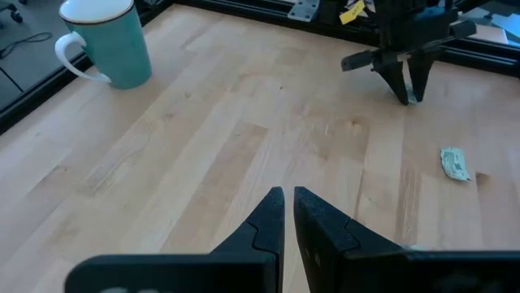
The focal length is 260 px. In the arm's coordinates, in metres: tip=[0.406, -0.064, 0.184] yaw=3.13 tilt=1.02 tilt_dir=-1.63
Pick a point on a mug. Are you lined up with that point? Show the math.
Mug: pixel (101, 20)
Where the gripper would land if lowered vertically: (260, 287)
Offset right in the picture ≈ -0.211 m
Offset up in the picture ≈ 0.283 m
Picture right, in the arm's axes = (cos(yaw), sin(yaw)) = (cos(3.13), sin(3.13)) = (-1.000, 0.012)
Picture up, in the arm's axes = (-sin(yaw), cos(yaw)) = (-0.012, -1.000)
Move = offset right * picture right + offset up * picture up = -0.211 * (-1.000, 0.012) + 0.283 * (-0.012, -1.000) = (0.208, -0.286) m
Goal = tip + move = (0.406, -0.064) + (0.208, -0.286) = (0.614, -0.350) m
Distance to move = sqrt(0.208^2 + (-0.286)^2) = 0.354 m
Lined up (within 0.02 m)? 0.354 >= 0.02, so no
